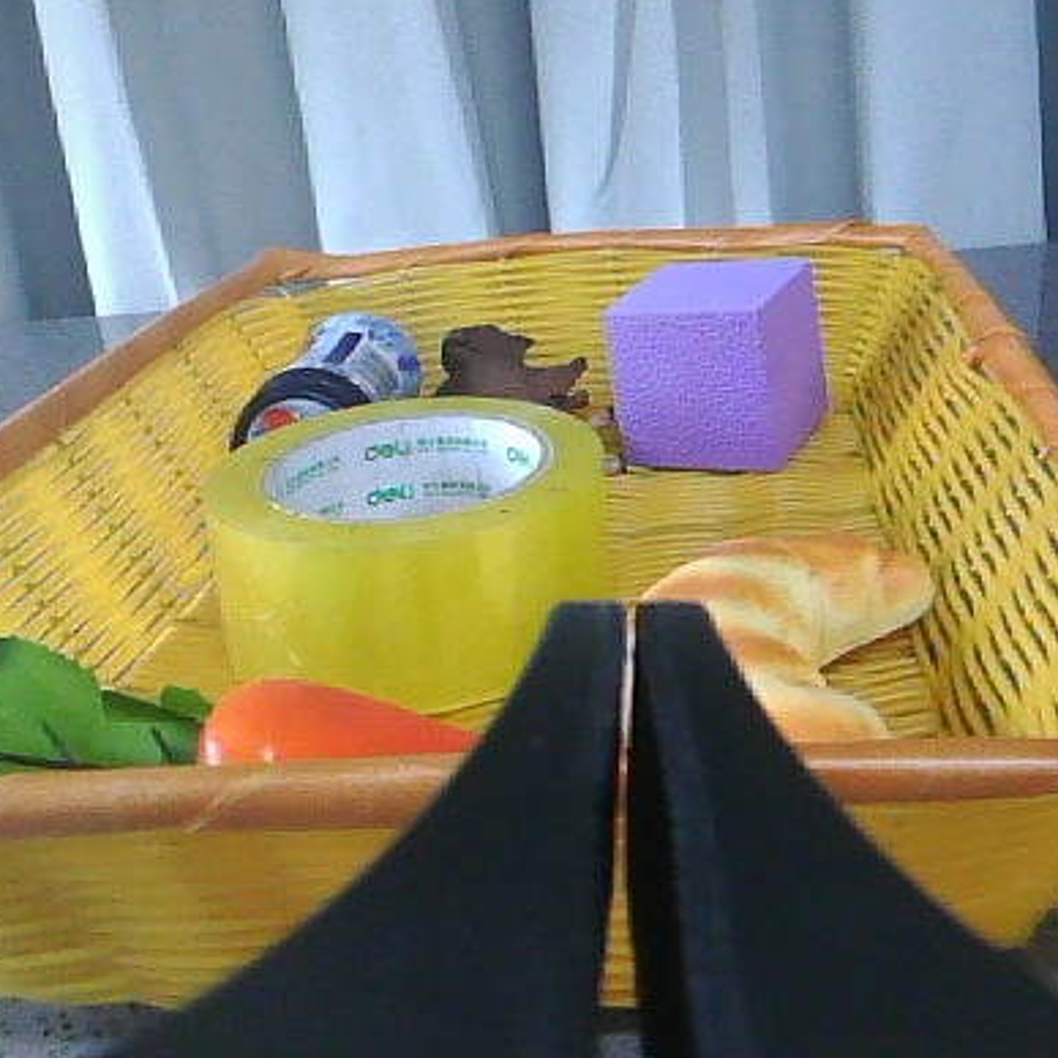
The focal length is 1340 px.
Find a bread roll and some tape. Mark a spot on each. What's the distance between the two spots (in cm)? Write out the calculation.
Bread roll: pixel (794, 601), depth: about 32.1 cm
Tape: pixel (402, 541), depth: about 33.3 cm
Gap across the image: about 9.7 cm
Depth gap = 33.3 - 32.1 = 1.2 cm
Distance = sqrt(gap across the image^2 + depth gap^2) = sqrt(9.7^2 + 1.2^2) = 9.8 cm
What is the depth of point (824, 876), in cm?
7.2
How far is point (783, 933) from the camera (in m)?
0.066
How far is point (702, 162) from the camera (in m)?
0.751
